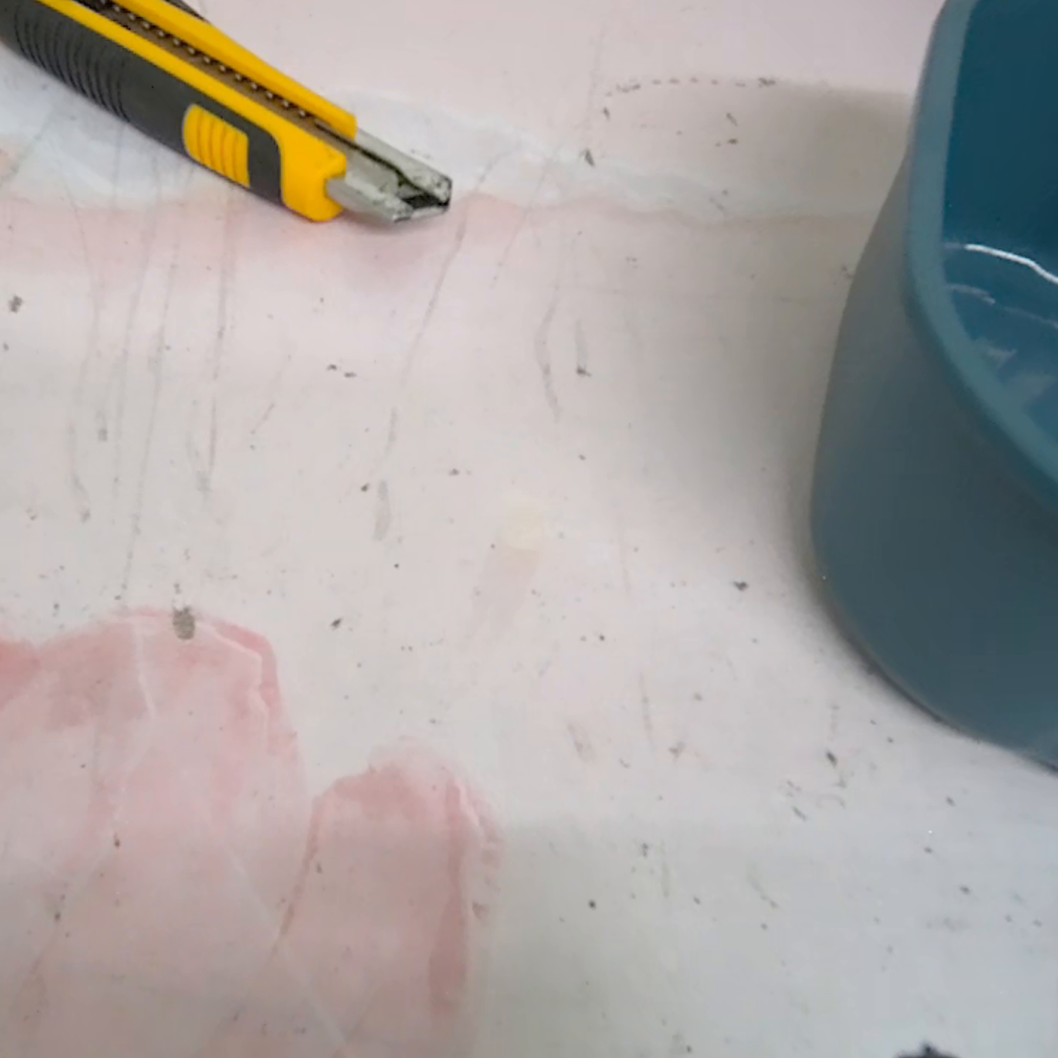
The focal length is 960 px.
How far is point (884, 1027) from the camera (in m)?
0.149
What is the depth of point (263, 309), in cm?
21.4
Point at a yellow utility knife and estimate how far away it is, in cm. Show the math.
Position in the image: (105, 27)
Edges: (152, 137), (216, 28)
Size in the image = √((216 − 152)² + (137 − 28)²) = 126 px
Real size ≈ 3.1 cm
Distance = focal length × real size / size in the image = 960 × 3.1 / 126 = 23.6 cm
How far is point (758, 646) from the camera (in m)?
0.182
